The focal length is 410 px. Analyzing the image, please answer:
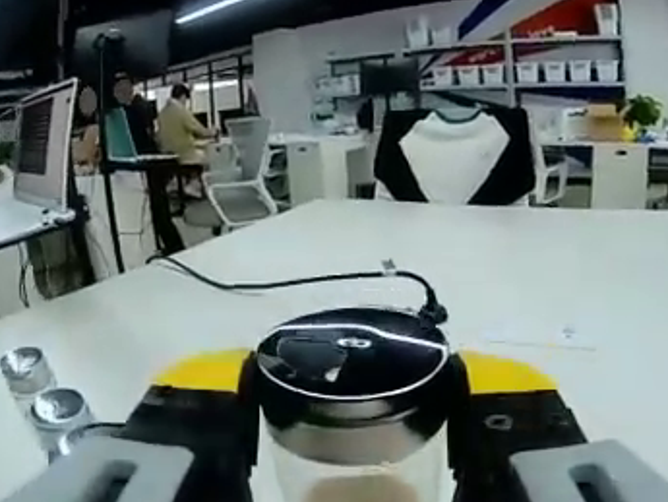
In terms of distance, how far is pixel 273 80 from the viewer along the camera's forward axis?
5.73 meters

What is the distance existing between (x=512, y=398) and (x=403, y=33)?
5.68m

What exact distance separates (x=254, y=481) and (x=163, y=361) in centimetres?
21.1

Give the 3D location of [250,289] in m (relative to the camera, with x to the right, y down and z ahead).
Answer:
(-0.127, 0.062, 0.618)

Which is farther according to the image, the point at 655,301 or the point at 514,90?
the point at 514,90

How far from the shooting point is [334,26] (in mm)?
5215

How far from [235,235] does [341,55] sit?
5185 mm

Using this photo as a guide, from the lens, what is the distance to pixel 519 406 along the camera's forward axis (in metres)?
0.08

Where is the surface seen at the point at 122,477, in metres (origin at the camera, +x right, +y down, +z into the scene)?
(-0.034, 0.039, 0.052)

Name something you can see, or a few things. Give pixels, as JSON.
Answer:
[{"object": "clear glass seasoning bottle", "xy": [355, 367]}]

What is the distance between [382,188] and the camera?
1.19 metres

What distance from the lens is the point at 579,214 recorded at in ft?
2.71

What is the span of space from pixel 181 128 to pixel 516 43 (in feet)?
13.32

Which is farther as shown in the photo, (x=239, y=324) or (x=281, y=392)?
(x=239, y=324)

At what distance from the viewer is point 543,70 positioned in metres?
3.95

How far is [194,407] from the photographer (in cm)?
7.7

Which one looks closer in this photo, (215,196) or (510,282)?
(510,282)

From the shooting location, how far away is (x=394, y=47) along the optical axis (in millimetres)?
4977
